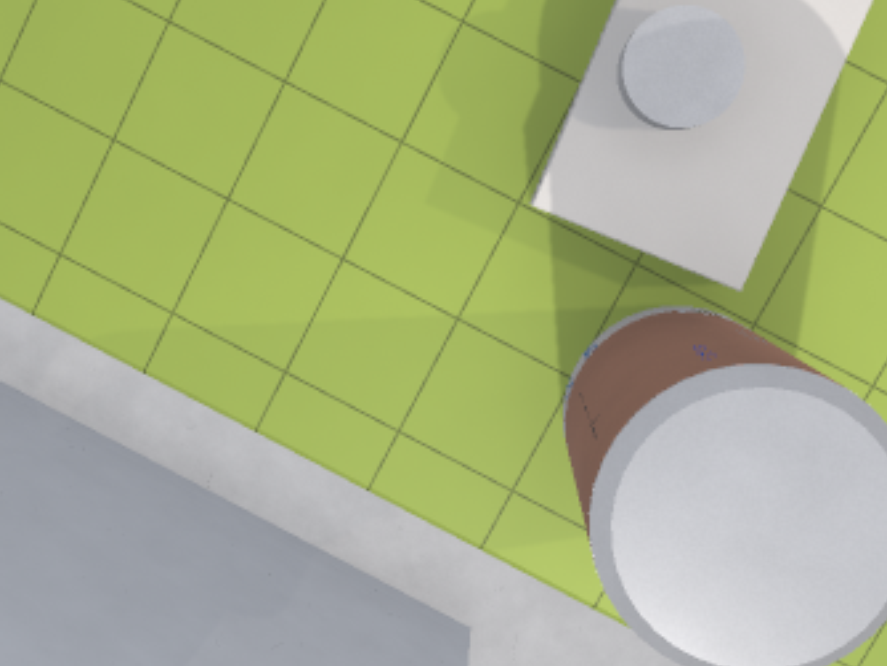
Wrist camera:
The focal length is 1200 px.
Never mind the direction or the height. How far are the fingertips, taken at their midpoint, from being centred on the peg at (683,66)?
about 77 mm
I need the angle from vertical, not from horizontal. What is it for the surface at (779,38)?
about 90°
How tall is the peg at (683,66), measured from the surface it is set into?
about 15 mm
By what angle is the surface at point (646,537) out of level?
about 0°
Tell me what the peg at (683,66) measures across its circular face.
about 31 mm
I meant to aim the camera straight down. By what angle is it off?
about 8°
